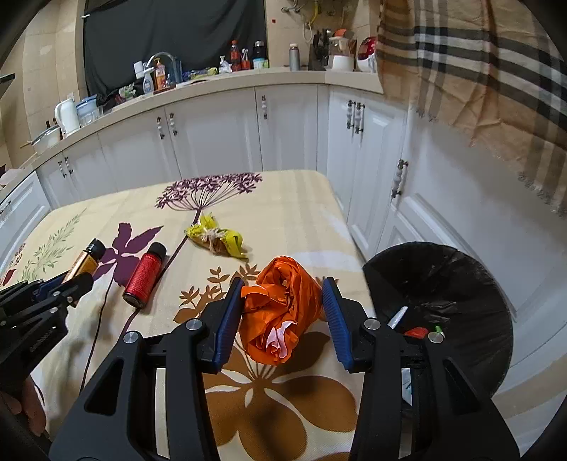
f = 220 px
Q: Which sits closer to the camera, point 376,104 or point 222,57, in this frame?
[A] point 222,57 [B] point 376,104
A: B
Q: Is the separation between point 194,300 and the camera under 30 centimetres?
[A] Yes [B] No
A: A
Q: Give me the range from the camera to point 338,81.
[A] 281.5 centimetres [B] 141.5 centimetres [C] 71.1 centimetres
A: C
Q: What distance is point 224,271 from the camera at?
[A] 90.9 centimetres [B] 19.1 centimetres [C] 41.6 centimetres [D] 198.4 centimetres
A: B
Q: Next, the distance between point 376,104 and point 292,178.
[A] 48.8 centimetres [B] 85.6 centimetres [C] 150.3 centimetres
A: A
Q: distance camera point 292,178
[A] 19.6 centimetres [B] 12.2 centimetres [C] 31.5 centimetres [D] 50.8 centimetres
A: C
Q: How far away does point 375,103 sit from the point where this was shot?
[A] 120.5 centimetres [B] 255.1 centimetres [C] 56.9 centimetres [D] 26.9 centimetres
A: C
